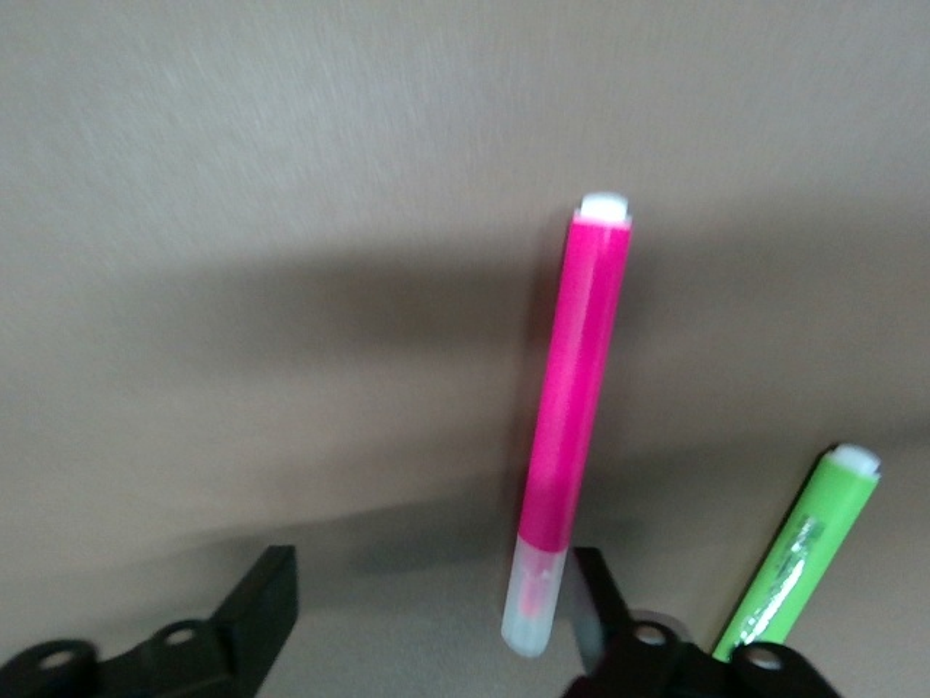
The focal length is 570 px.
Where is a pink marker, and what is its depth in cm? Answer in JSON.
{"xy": [602, 226], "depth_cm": 13.7}
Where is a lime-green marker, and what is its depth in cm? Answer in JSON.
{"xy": [837, 490], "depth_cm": 16.8}
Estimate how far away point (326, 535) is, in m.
0.159
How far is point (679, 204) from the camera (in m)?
0.149
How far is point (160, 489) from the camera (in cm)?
14.9
